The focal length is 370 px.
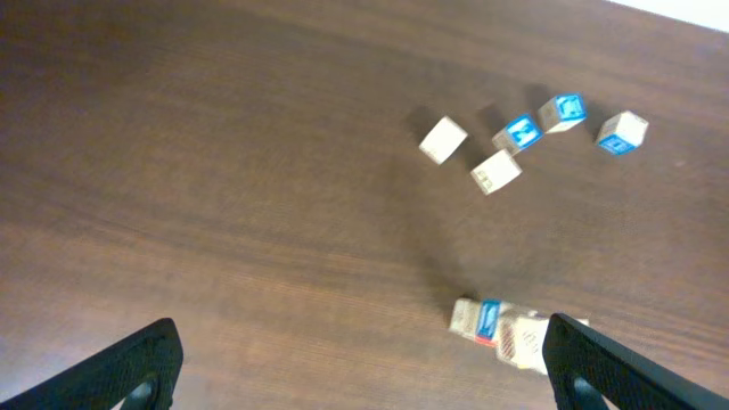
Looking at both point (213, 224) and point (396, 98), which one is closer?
point (213, 224)

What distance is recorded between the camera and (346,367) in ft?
1.14

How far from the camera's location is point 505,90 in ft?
1.41

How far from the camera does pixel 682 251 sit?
0.41m

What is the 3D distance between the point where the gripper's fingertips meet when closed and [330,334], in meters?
0.27

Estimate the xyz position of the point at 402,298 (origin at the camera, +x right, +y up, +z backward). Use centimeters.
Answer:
(3.7, -9.2, -36.5)

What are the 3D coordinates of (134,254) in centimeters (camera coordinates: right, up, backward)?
(-21.6, -4.5, -34.3)

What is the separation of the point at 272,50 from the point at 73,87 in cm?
20.3

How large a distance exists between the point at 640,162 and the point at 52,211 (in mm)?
628

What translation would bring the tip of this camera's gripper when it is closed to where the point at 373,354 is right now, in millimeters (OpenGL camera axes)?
(8, -108, -256)

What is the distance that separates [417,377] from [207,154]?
301mm

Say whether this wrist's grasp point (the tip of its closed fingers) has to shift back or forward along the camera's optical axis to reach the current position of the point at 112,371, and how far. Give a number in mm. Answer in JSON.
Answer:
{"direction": "back", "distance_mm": 25}

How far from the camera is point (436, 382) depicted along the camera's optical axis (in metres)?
0.35

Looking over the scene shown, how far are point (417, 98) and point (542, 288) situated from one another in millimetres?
245

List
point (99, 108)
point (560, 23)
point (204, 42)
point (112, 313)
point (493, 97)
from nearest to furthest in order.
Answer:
point (112, 313) < point (99, 108) < point (204, 42) < point (493, 97) < point (560, 23)

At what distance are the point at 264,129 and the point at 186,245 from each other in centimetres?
13.9

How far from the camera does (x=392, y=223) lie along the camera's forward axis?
38.0 cm

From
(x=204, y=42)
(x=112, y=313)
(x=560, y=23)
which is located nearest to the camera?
(x=112, y=313)

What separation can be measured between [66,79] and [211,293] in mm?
264

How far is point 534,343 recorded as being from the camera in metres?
0.25

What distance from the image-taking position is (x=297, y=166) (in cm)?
38.0

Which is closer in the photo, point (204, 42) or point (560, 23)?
point (204, 42)

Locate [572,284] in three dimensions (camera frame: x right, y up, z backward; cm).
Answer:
(22.0, -8.3, -39.1)

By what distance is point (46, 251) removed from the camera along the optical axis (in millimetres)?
334

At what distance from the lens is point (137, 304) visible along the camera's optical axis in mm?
335

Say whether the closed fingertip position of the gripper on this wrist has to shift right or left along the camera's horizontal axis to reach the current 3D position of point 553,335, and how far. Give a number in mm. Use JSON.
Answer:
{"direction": "right", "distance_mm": 48}

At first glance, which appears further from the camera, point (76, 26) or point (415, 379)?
point (76, 26)
